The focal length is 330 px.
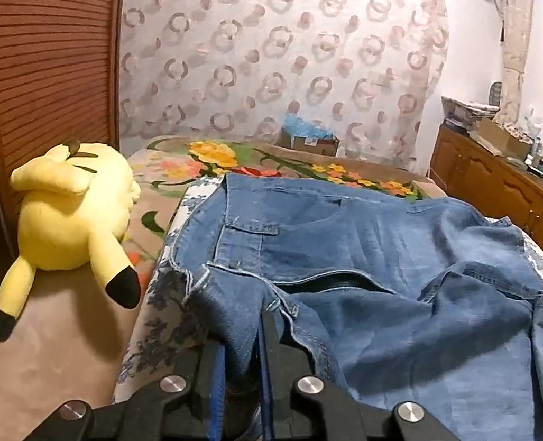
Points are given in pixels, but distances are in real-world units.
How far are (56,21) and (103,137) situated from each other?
0.52 m

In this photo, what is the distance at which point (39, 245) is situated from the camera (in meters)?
0.44

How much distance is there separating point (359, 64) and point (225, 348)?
2.16 metres

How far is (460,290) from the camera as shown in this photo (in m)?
0.23

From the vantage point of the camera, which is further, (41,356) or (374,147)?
(374,147)

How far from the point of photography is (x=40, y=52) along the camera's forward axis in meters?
0.56

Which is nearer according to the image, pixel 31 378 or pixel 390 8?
pixel 31 378

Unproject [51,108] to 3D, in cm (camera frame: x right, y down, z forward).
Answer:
(-56.1, -30.4, 67.2)

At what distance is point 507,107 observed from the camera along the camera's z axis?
64.73 inches

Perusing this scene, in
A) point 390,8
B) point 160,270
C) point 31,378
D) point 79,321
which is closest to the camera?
point 160,270

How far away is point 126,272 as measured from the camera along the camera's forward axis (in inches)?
17.26

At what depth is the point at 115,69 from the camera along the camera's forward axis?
1019 millimetres

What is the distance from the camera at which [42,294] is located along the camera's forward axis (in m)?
0.47

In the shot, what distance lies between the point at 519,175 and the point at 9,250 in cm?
207.2

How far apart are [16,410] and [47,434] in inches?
17.23

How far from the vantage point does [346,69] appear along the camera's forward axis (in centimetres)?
191.4

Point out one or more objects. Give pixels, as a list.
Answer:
- denim (357,267)

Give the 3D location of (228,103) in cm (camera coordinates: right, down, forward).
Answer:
(-26.6, -74.8, 198.5)
